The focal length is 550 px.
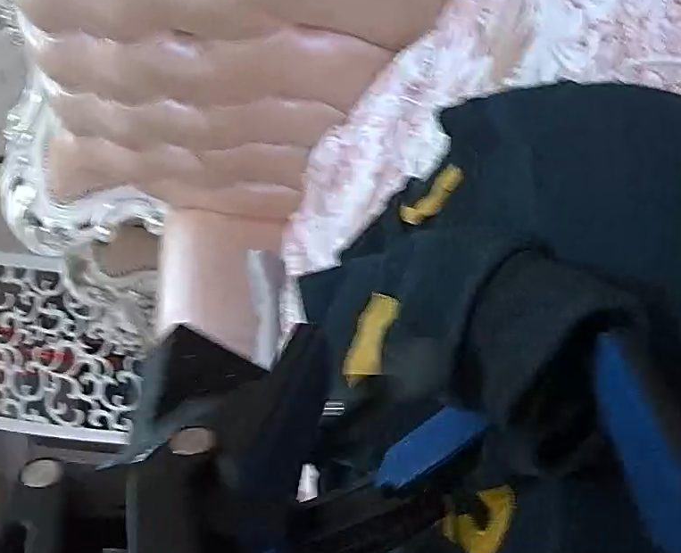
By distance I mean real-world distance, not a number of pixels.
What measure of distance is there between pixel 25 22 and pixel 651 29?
75.8 cm

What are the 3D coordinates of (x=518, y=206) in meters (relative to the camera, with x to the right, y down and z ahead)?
(0.059, -0.023, 0.177)

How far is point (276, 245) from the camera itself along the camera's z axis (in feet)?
3.047

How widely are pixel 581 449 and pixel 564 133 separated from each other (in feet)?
0.312

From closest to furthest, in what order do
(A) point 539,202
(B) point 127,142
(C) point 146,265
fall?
(A) point 539,202 → (B) point 127,142 → (C) point 146,265

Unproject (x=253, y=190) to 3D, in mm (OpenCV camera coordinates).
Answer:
(-138, -131, 858)

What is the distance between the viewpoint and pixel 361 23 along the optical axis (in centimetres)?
46.6

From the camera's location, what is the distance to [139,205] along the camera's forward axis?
1.002m

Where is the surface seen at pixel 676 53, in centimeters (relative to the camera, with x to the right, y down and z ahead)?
(9.8, -6.4, 13.0)

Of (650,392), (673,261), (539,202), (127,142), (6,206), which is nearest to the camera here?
(650,392)

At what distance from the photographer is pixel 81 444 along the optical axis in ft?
7.139

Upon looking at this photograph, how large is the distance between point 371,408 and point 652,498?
11.5 cm

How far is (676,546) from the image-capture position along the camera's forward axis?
6.0 centimetres

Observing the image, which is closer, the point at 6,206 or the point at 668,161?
the point at 668,161

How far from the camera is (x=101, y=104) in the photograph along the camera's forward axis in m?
0.711

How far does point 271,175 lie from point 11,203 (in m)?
0.628

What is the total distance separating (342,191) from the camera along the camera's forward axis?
58.6cm

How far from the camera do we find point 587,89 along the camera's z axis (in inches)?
5.89

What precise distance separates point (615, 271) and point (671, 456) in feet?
0.237

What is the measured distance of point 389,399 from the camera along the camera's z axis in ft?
0.576

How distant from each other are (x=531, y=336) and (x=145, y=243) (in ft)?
5.552

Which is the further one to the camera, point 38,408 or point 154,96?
point 38,408

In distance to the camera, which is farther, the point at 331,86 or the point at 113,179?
the point at 113,179
